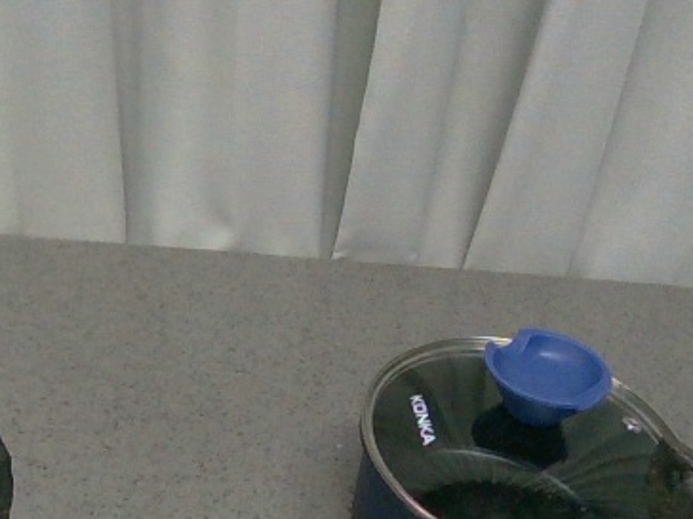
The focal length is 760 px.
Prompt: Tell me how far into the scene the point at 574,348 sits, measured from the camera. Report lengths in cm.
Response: about 40.1 cm

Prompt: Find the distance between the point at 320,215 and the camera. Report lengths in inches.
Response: about 28.0 in

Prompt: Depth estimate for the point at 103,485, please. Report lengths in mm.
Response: about 444 mm

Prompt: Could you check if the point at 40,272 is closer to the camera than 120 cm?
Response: yes

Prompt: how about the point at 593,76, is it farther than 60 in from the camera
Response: no

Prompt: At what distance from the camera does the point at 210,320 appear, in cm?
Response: about 61.7 cm

